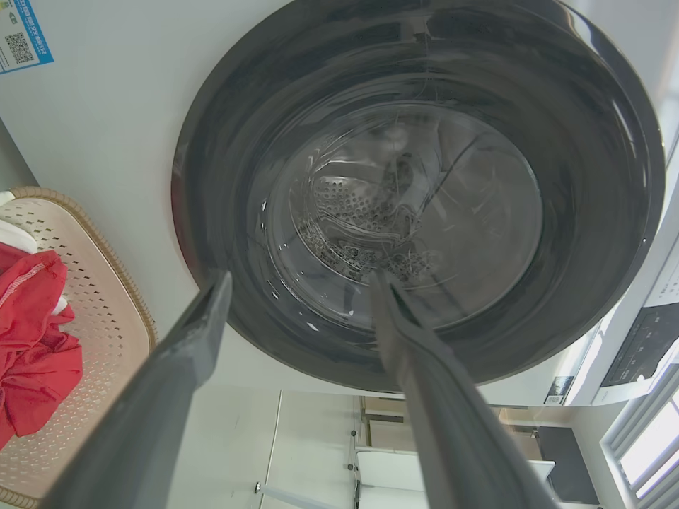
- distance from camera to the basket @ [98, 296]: 0.419 meters.
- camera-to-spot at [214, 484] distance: 0.931 meters.
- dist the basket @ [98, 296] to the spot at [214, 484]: 0.805 meters.
